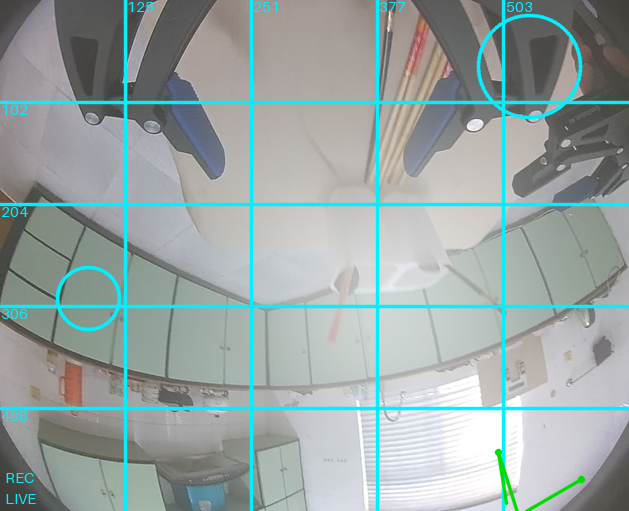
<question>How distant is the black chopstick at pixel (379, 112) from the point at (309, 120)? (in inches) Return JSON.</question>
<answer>{"result_in": 2.9}</answer>
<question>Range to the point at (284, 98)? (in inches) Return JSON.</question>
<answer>{"result_in": 7.9}</answer>
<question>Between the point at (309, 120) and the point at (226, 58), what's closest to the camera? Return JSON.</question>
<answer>{"result": "point at (226, 58)"}</answer>
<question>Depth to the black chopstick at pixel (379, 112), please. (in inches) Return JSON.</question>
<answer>{"result_in": 8.5}</answer>
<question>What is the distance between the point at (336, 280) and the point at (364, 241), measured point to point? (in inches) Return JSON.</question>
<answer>{"result_in": 2.3}</answer>
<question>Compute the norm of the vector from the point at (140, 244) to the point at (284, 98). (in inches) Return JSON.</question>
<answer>{"result_in": 56.3}</answer>
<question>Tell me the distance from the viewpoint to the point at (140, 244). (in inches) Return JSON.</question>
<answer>{"result_in": 46.6}</answer>
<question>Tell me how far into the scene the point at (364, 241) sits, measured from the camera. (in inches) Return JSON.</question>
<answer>{"result_in": 9.9}</answer>
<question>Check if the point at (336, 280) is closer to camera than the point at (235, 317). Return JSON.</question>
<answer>{"result": true}</answer>
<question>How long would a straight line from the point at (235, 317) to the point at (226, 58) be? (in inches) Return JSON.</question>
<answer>{"result_in": 73.1}</answer>
